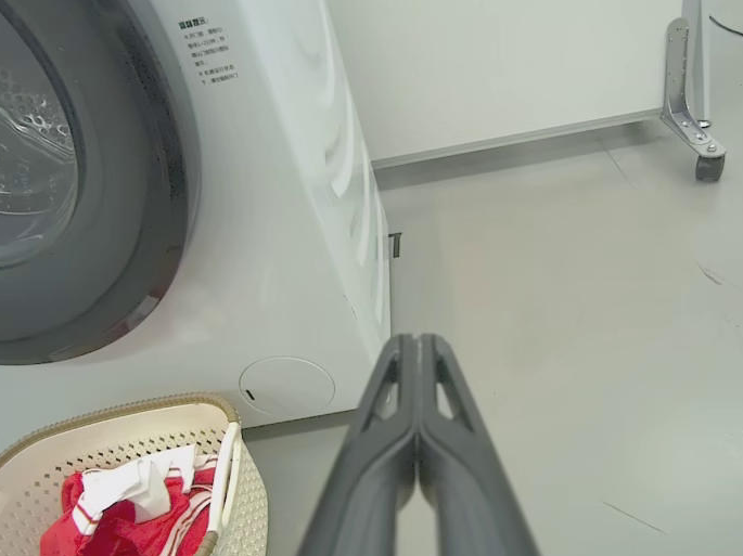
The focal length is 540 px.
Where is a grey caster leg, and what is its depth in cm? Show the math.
Location: (691, 130)
Opposite edges: (667, 44), (707, 181)
Apparent size = sqrt((707 - 667)^2 + (181 - 44)^2) = 143 px
Physical size: about 24.2 cm
Distance = focal length * physical size / apparent size = 540 * 24.2 / 143 = 91.4 cm
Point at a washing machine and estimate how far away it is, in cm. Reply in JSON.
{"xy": [35, 163], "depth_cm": 44.9}
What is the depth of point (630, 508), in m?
0.49
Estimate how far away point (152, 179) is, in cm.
38.7
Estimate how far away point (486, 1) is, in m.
0.85
